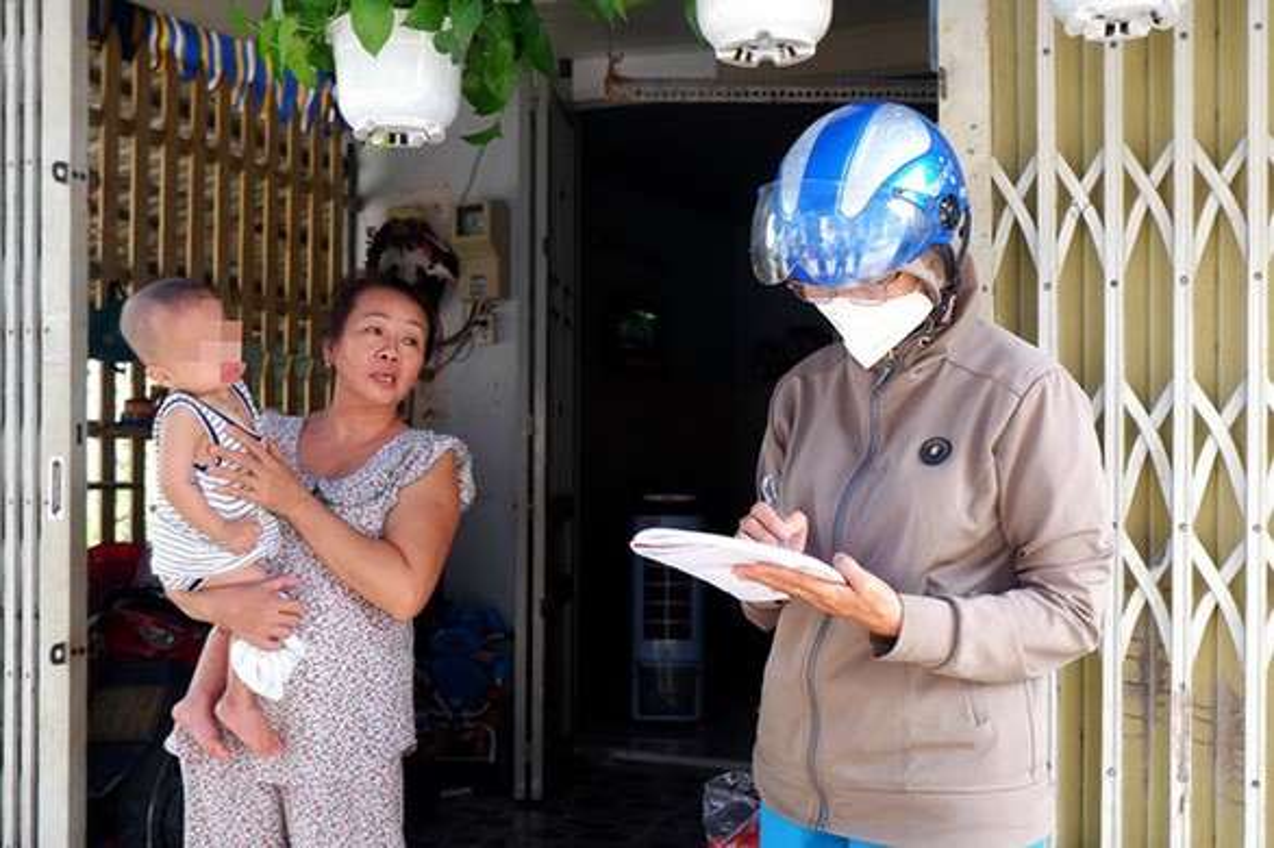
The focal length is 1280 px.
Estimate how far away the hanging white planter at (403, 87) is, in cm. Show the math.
Edges: (395, 9), (394, 147)
Physical size ≈ 21.8 cm
Apparent size = √((395 − 394)² + (147 − 9)²) = 138 px
Depth = focal length × physical size / apparent size = 1280 × 21.8 / 138 = 202.2 cm
